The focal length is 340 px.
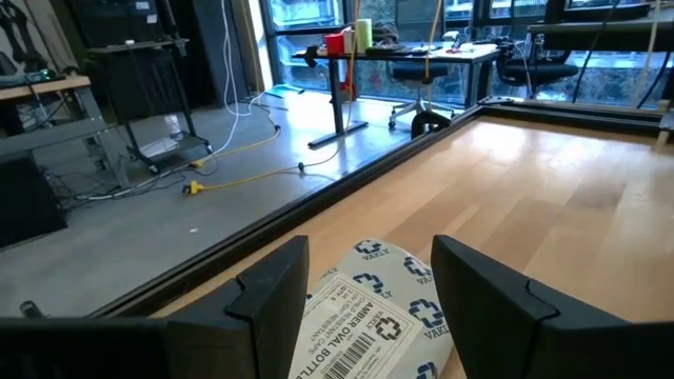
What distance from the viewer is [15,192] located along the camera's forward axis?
205.4 centimetres

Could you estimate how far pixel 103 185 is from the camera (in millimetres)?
2744

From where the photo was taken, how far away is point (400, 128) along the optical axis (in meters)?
3.54

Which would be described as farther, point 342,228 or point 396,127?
point 396,127

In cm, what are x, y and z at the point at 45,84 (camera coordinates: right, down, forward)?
(-191.0, -70.1, 218.1)

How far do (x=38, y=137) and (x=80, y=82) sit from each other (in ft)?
1.52

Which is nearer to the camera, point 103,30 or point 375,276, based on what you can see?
point 375,276

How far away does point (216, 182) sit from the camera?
8.981 ft

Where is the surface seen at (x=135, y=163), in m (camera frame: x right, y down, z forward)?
(-1.872, -0.265, 3.084)

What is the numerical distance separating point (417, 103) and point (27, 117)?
336.9cm

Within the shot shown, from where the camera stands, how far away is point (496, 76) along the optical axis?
9.579ft

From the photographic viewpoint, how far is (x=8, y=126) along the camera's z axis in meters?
2.32

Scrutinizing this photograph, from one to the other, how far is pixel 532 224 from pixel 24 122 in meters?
3.31

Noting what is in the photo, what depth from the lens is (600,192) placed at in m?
0.45

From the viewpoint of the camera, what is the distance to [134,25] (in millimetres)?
2676

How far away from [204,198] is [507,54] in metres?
2.45

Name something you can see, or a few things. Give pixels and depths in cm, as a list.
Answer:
- flat grey-white patterned soft packet (374, 311): 24.8 cm

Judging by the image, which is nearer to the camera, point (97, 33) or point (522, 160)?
point (522, 160)
